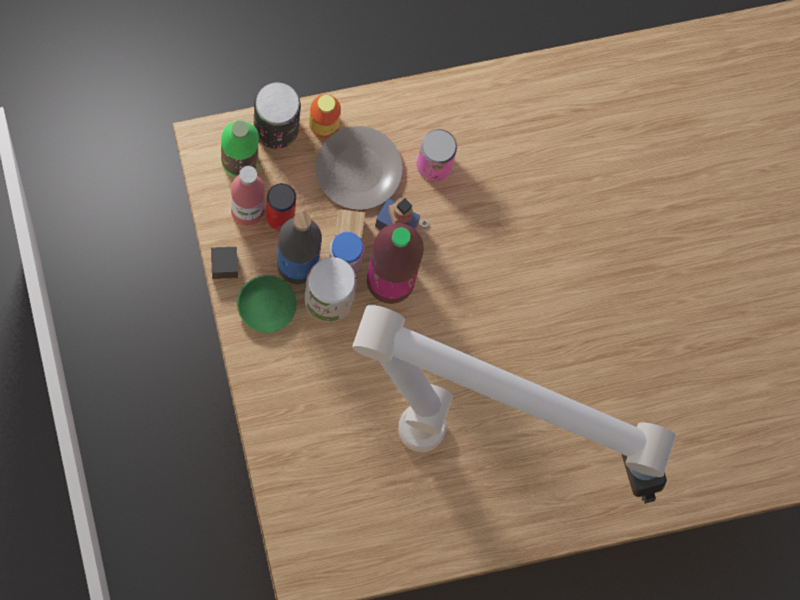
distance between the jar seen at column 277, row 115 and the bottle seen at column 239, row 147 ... 0.3 feet.
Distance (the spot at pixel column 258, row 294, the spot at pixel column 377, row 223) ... 0.8 feet.
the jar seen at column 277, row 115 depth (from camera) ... 16.2 feet.
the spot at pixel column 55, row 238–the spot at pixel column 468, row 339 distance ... 3.6 feet.
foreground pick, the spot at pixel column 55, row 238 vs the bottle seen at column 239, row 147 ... The bottle seen at column 239, row 147.
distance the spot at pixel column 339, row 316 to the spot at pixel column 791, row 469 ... 2.8 feet.
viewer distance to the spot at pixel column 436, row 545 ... 16.2 feet.
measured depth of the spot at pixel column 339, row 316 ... 16.3 feet.
